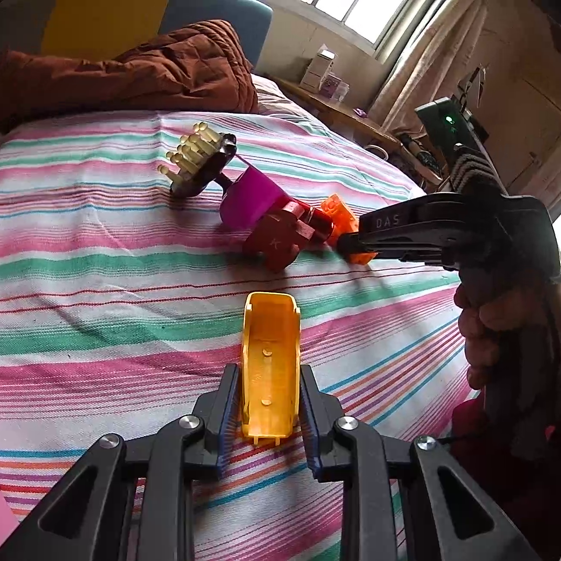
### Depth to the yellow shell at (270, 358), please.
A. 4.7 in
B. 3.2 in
A.

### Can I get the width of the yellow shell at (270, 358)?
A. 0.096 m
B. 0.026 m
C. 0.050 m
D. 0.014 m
B.

